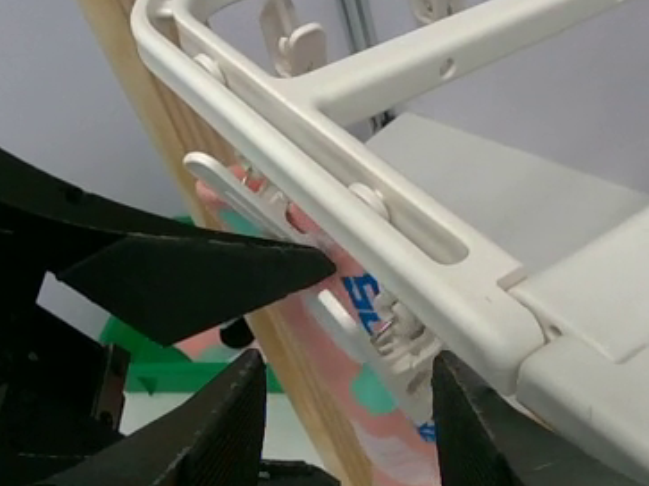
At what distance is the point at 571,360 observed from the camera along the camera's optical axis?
111 mm

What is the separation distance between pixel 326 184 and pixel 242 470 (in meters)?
0.06

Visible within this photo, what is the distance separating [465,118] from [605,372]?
908mm

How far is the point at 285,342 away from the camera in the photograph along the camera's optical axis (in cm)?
36.7

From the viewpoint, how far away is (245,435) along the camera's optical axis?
118 millimetres

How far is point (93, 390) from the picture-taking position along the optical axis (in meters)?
0.23

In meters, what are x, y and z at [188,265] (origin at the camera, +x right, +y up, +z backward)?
(-0.042, -0.007, -0.219)

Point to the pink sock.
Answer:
(381, 442)

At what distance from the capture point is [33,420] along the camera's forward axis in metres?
0.21

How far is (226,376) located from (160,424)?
0.02 meters

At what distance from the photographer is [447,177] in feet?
2.94

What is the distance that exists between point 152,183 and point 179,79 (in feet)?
2.41

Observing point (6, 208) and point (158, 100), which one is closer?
point (6, 208)

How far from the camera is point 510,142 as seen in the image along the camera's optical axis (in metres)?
0.94

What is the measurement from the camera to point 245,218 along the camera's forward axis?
0.840ft

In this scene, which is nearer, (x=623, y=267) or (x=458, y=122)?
(x=623, y=267)

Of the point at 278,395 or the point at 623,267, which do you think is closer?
the point at 623,267

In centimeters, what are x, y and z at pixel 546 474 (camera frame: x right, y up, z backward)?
(2.6, -2.8, -8.1)

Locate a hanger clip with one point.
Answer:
(394, 336)
